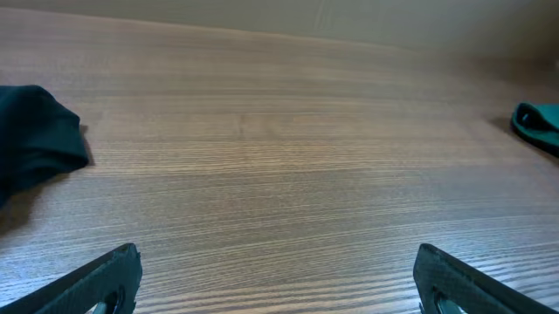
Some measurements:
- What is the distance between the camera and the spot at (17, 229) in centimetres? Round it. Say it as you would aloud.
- Twenty-two centimetres
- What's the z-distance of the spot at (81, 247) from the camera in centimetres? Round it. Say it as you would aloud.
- Twenty-two centimetres
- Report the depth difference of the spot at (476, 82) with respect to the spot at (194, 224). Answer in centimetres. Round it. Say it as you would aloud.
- Thirty-six centimetres
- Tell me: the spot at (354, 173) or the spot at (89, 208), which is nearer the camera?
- The spot at (89, 208)
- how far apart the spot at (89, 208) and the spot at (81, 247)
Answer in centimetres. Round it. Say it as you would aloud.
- Four centimetres
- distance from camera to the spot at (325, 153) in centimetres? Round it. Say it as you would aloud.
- Thirty-five centimetres
